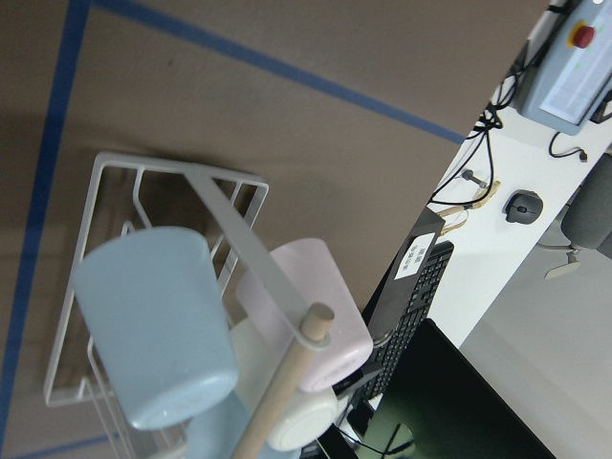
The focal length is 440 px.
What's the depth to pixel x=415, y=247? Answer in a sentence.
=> The depth of pixel x=415, y=247 is 65.4cm.
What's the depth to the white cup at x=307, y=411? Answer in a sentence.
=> The depth of the white cup at x=307, y=411 is 29.9cm.
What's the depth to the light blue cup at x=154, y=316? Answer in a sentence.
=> The depth of the light blue cup at x=154, y=316 is 21.9cm.
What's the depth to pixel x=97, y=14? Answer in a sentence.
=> The depth of pixel x=97, y=14 is 24.4cm.
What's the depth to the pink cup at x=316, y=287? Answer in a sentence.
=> The depth of the pink cup at x=316, y=287 is 29.0cm.
